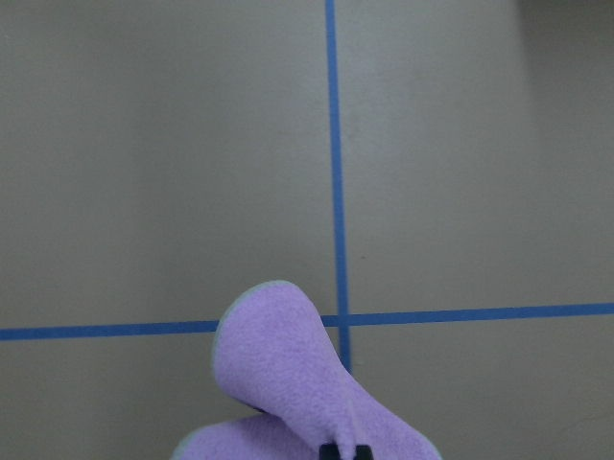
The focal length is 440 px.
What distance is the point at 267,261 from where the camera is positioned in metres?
0.411

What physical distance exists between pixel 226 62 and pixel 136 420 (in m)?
0.353

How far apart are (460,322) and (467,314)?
0.010m

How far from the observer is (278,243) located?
0.415m

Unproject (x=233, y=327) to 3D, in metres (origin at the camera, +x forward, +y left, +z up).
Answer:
(0.249, 0.042, -0.055)

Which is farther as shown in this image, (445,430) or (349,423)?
(445,430)

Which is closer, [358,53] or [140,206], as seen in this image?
[140,206]

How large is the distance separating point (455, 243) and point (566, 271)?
10.5 cm

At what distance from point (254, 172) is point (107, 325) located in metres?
0.193

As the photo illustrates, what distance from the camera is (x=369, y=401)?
209mm

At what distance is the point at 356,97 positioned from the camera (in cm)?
45.7

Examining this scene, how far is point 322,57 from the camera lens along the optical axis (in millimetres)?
467

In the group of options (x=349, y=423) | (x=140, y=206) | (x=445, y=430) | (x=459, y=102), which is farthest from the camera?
(x=459, y=102)

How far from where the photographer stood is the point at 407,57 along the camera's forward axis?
469mm

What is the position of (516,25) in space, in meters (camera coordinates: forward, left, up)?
(0.482, -0.227, 0.222)

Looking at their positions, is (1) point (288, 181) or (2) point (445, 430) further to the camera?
(1) point (288, 181)

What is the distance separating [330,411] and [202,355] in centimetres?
21.9

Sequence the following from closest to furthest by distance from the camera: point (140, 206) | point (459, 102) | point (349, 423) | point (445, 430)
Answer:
point (349, 423)
point (445, 430)
point (140, 206)
point (459, 102)

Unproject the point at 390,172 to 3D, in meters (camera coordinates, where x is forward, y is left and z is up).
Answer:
(0.436, -0.081, 0.056)

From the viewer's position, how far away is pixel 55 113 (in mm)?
446

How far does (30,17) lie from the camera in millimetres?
474

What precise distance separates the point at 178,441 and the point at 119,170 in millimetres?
255

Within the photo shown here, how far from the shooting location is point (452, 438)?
37.5 centimetres
